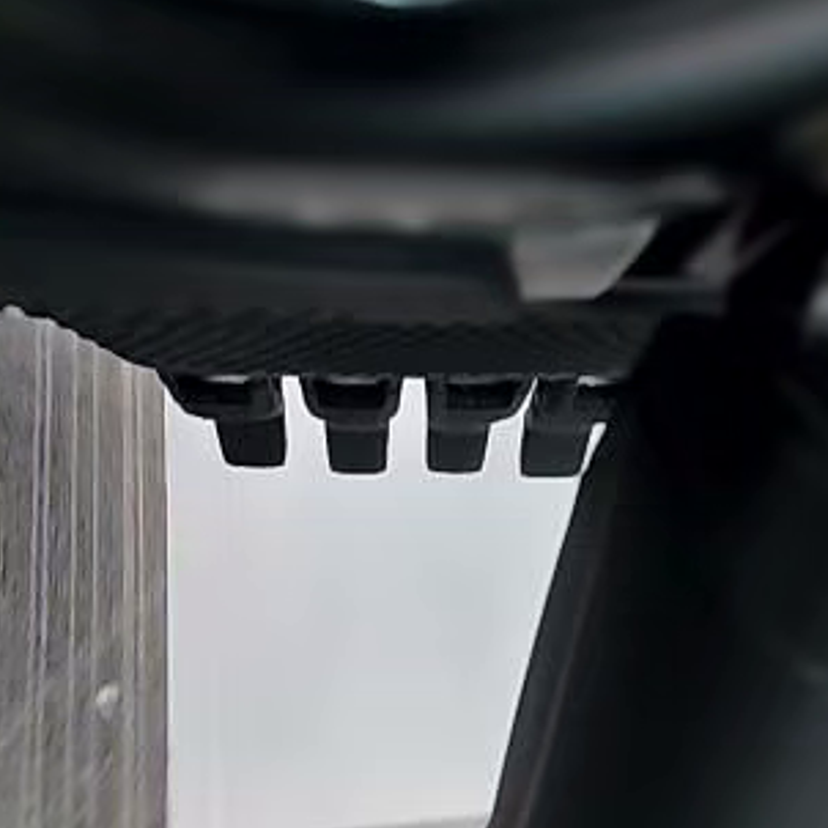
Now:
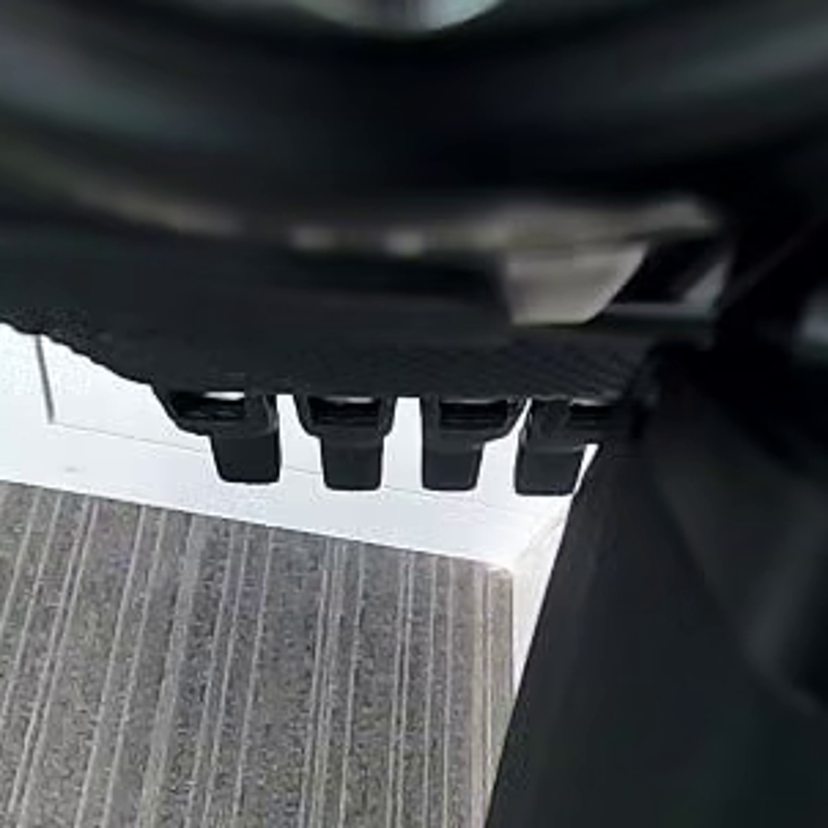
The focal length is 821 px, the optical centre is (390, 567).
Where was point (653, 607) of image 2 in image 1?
on the gripper
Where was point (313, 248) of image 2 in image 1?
on the gripper
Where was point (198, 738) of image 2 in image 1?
out of view
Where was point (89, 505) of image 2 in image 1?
out of view
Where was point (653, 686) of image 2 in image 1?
on the gripper
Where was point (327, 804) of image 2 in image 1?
out of view
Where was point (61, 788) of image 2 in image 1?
out of view
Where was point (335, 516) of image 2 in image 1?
out of view
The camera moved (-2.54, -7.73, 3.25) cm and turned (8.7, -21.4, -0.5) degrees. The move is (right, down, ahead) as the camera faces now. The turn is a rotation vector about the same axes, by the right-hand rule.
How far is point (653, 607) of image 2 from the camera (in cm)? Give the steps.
Match in image 1: it moves with the camera, so can't triangulate
Depth by eye ≈ 6.0 cm
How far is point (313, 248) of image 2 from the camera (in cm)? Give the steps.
Match in image 1: it moves with the camera, so can't triangulate
Depth by eye ≈ 5.4 cm
